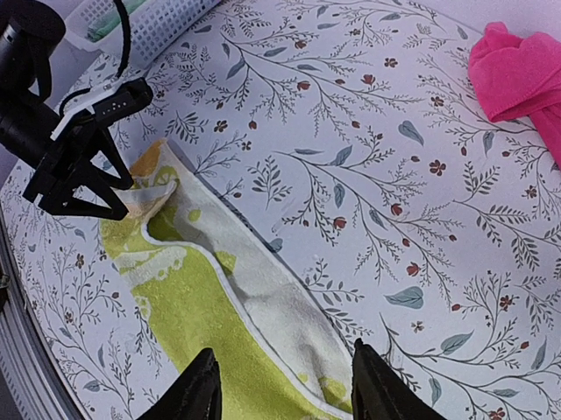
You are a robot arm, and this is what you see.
left or right of the jaws: the hot pink towel seen at (x=514, y=72)
right

How far away along the pointing direction is the hot pink towel seen at (x=514, y=72) from the gripper fingertips, in inches?
7.1

